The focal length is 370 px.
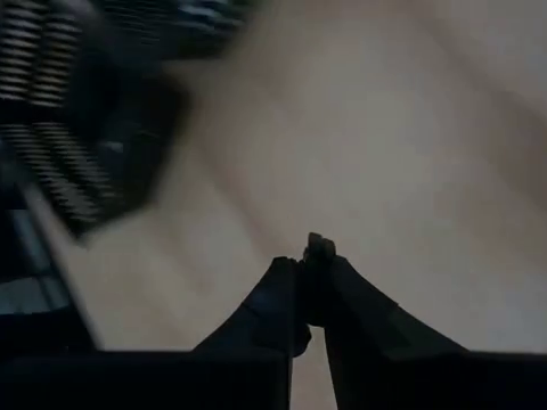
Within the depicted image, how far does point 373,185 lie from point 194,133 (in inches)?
4.54

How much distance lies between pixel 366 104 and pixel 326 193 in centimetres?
4.5

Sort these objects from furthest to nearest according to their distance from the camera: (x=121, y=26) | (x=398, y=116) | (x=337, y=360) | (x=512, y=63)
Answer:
1. (x=121, y=26)
2. (x=398, y=116)
3. (x=512, y=63)
4. (x=337, y=360)

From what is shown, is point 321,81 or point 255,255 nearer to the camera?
point 321,81

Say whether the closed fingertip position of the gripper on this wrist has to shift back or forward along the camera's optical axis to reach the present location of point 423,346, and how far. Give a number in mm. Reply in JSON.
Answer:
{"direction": "back", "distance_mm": 52}

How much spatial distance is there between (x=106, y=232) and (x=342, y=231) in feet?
0.65

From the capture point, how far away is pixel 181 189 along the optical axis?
0.780ft

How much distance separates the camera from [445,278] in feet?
0.52

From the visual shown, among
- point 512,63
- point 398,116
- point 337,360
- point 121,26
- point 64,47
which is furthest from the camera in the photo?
point 64,47

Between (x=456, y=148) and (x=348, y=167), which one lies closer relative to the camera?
(x=456, y=148)

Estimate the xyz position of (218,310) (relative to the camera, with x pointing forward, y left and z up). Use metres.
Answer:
(0.232, 0.035, -0.066)

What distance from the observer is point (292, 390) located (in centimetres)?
20.6

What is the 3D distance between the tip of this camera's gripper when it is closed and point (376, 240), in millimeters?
74

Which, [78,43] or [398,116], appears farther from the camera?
[78,43]

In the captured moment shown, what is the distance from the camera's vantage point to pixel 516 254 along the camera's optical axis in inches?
5.62

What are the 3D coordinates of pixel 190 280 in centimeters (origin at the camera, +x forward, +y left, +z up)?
(24.2, 5.4, -5.0)

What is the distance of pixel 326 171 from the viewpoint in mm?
182

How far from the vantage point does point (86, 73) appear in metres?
0.28

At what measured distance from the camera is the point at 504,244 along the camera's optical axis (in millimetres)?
144

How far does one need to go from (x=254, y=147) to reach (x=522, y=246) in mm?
131

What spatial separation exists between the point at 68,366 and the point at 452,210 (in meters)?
0.15

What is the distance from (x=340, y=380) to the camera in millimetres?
83

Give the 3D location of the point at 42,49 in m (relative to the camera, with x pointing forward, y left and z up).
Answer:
(0.268, 0.169, 0.114)

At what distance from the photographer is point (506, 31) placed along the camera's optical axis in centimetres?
13.7

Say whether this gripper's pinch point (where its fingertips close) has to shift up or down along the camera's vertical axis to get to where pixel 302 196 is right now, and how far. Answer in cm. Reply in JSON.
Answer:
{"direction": "up", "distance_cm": 2.3}

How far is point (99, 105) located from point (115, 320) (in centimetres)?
16.9

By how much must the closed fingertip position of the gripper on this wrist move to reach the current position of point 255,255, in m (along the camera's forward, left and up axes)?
(0.102, 0.019, -0.010)
